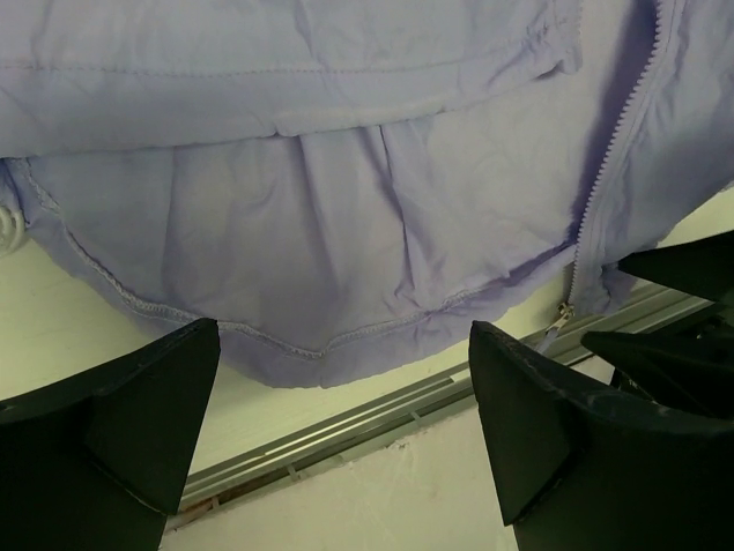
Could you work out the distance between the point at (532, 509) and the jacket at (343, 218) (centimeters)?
15.0
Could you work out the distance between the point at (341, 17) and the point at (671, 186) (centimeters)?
23.0
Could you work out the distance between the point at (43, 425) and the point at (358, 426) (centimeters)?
24.6
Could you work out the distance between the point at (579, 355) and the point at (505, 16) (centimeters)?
27.3
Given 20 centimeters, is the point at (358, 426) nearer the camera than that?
nope
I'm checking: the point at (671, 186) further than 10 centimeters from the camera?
yep
